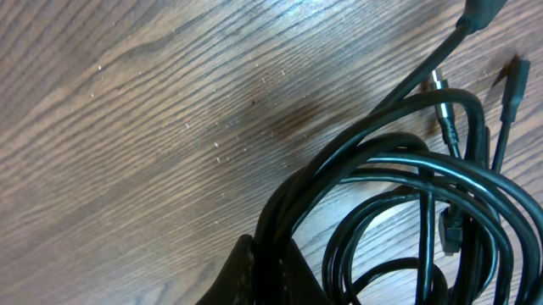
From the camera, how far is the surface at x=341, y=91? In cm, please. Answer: 17.2
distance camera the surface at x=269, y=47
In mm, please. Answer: 166
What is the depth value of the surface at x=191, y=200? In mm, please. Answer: 204
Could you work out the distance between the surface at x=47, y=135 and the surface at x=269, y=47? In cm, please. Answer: 16.7
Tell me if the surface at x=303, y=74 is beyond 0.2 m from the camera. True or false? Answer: false
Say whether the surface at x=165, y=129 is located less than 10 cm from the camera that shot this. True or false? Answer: false
